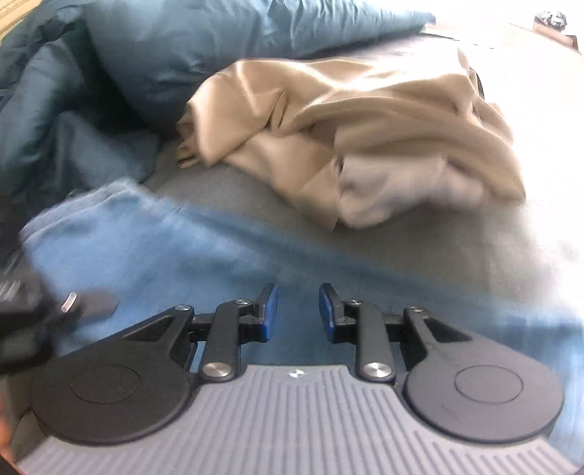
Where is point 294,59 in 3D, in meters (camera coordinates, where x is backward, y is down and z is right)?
(-0.396, -0.297, -0.006)

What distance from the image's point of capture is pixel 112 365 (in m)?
0.050

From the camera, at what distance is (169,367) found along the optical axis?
2.12 inches

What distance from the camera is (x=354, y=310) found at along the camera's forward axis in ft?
0.333

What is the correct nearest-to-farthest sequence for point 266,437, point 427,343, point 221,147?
point 266,437, point 427,343, point 221,147

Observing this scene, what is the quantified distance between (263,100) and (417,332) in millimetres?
279

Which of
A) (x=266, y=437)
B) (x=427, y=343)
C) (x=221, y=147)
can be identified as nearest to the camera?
(x=266, y=437)

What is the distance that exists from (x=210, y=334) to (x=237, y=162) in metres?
0.246

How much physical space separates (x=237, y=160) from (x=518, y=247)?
0.963ft

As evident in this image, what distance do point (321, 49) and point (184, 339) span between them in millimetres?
516

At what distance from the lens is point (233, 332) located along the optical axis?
0.248ft

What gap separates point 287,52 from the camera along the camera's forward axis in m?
0.379

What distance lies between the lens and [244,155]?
28.7cm

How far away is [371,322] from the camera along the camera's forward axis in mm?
83

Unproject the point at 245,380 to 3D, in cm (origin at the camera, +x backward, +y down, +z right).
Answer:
(-5.4, 3.3, -1.2)

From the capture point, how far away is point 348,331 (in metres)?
0.095

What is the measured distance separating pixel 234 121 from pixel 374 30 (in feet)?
1.510

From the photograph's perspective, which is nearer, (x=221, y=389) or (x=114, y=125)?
(x=221, y=389)

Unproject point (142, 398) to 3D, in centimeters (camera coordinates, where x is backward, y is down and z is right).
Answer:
(-4.2, 3.4, -3.2)

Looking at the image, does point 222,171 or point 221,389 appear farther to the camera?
point 222,171

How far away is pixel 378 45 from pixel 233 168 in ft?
1.661

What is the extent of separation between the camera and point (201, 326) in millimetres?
86

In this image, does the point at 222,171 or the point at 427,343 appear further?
the point at 222,171
